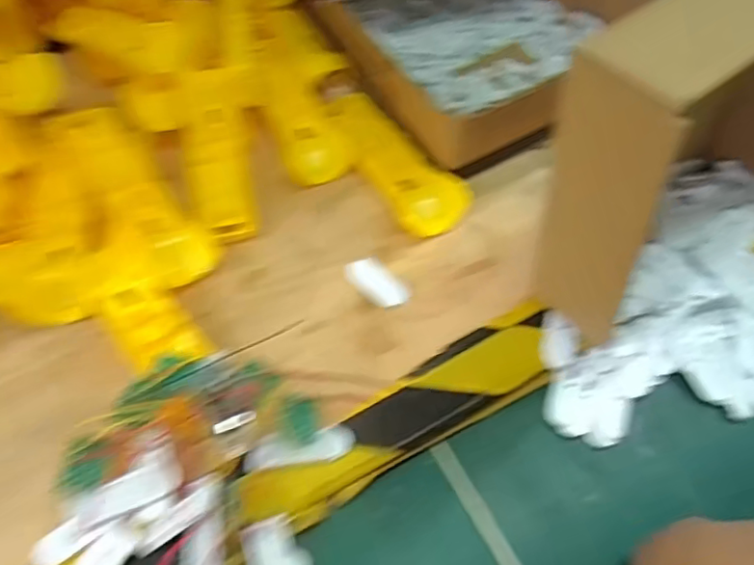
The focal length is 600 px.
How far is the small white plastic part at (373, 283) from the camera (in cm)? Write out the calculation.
Edge pixels: (352, 261), (401, 304)
Actual size ≈ 4.7 cm
Size in the image = √((401 − 352)² + (304 − 261)²) = 65 px
Depth = focal length × actual size / size in the image = 600 × 4.7 / 65 = 43.4 cm
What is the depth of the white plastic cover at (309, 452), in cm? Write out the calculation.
Edge pixels: (246, 455), (355, 439)
Actual size ≈ 6.8 cm
Size in the image = √((355 − 246)² + (455 − 439)²) = 110 px
Depth = focal length × actual size / size in the image = 600 × 6.8 / 110 = 37.1 cm
